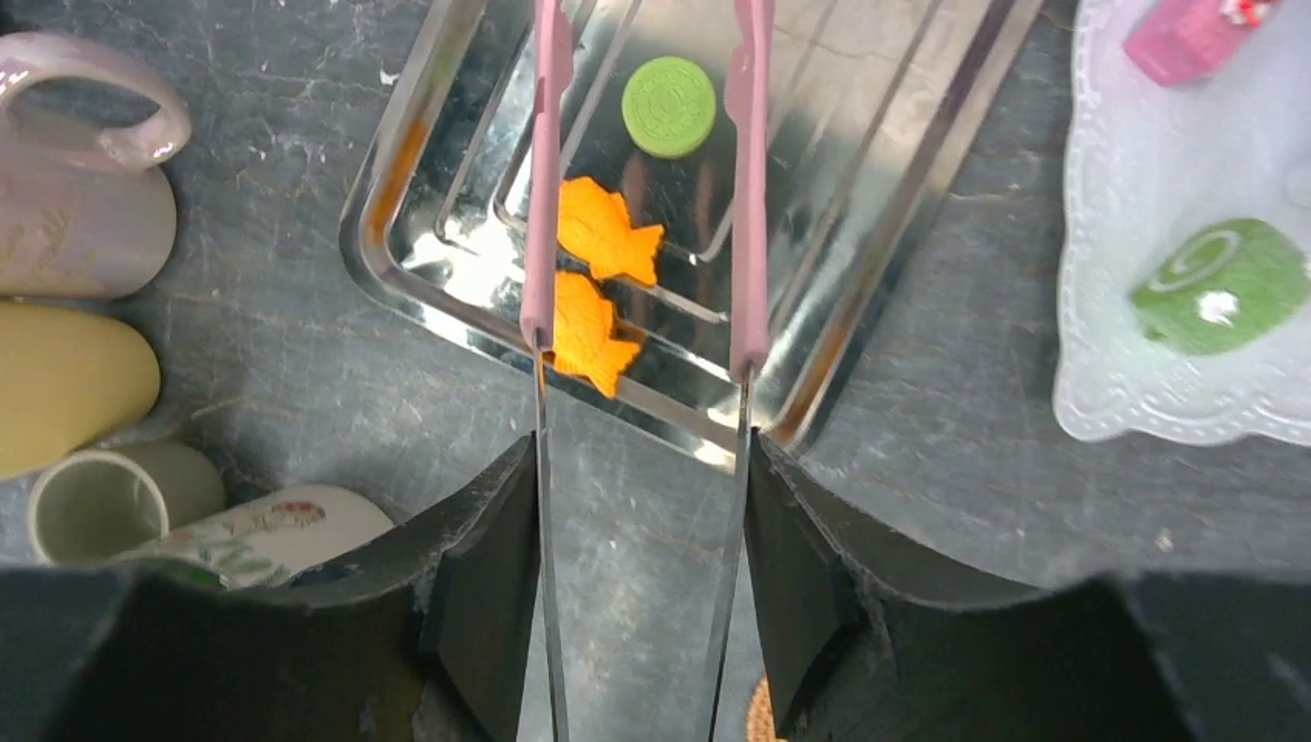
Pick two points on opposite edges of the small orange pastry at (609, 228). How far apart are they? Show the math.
Real size ≈ 4.1 cm
Opposite edges: (604, 279), (614, 193)
Size in the image = √((614 − 604)² + (279 − 193)²) = 87 px
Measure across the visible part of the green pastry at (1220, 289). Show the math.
Real size ≈ 5.4 cm
Opposite edges: (1182, 247), (1262, 335)
Size in the image = √((1262 − 1182)² + (335 − 247)²) = 119 px
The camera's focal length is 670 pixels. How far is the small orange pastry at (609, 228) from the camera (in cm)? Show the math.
Depth = focal length × real size / size in the image = 670 × 4.1 / 87 = 31.6 cm
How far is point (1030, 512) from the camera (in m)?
0.335
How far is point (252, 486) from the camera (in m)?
0.350
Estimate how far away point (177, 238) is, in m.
0.342
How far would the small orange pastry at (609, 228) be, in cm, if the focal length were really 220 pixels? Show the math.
Depth = focal length × real size / size in the image = 220 × 4.1 / 87 = 10.4 cm
